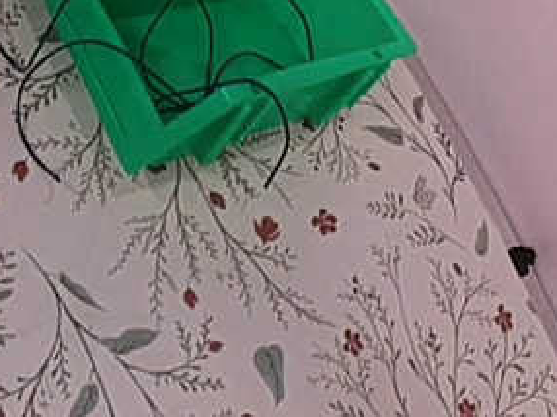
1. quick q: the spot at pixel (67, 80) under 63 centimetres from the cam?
yes
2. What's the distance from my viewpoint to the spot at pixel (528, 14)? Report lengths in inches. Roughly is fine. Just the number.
17
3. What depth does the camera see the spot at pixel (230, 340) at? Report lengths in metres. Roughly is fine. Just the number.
0.34
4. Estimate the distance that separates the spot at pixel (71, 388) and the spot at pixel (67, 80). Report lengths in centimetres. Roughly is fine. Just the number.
17
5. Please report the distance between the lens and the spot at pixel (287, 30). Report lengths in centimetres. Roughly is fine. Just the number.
45
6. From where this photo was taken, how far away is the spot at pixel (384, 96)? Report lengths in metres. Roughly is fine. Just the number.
0.47
